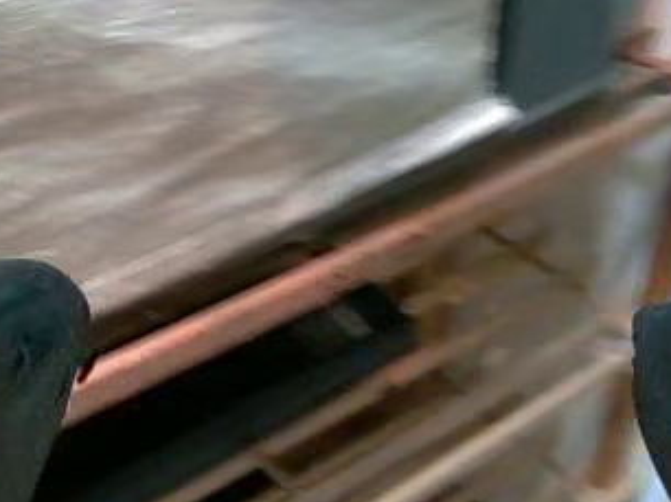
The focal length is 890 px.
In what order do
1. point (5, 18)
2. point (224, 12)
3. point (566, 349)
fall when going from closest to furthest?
point (5, 18), point (224, 12), point (566, 349)

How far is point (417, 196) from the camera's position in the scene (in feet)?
1.293

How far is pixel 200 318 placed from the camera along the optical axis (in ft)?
1.090

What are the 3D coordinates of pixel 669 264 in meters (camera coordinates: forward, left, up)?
(0.586, -0.215, -0.008)

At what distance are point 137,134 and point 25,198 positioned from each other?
40 mm

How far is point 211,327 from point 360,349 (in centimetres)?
22.6

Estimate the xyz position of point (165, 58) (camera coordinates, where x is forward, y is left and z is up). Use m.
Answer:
(0.273, 0.053, 0.060)

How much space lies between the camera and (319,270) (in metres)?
0.358

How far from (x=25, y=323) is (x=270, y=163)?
0.239 meters

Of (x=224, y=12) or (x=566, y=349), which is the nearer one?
(x=224, y=12)

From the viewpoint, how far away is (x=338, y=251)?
0.366 metres

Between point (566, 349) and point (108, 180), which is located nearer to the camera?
point (108, 180)

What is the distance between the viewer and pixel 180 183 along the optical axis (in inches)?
11.78

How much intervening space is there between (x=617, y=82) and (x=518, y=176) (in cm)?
11.4

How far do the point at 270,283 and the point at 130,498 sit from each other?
18.1 cm

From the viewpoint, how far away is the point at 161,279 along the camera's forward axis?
12.37 inches

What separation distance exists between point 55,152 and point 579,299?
451 millimetres

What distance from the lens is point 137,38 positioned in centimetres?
26.4

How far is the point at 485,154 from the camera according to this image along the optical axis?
413mm

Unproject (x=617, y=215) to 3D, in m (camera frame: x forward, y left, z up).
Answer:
(0.594, -0.184, 0.023)

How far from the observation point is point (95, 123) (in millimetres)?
269

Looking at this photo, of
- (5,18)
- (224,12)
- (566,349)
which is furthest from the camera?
(566,349)
